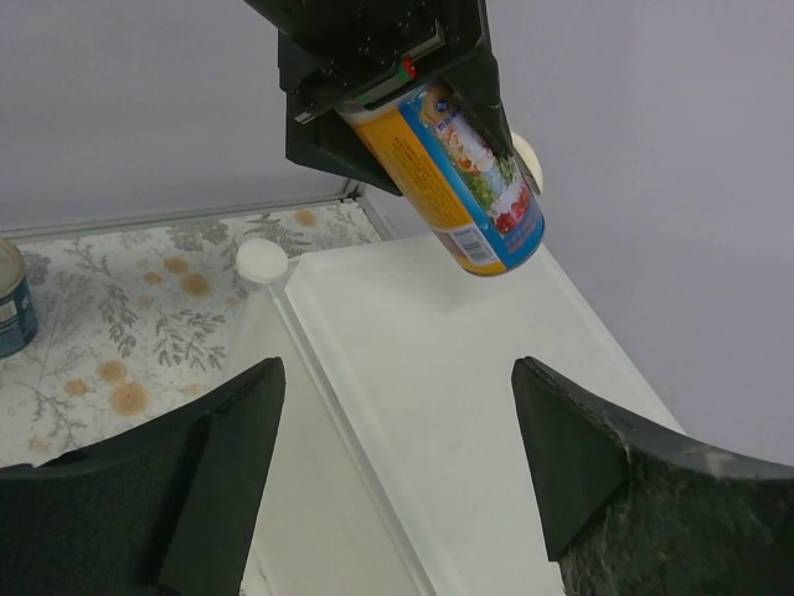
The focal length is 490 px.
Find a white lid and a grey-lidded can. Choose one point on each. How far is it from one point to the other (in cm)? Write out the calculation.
White lid: pixel (263, 261), depth ≈ 33.9 cm
Grey-lidded can: pixel (17, 316), depth ≈ 48.7 cm
Gap across the image ≈ 29.6 cm
Depth gap = 48.7 - 33.9 = 14.8 cm
Total distance = sqrt(gap across the image^2 + depth gap^2) = sqrt(29.6^2 + 14.8^2) = 33.1 cm
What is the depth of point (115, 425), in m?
0.524
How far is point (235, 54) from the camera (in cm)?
60.5
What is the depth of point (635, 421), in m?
0.092
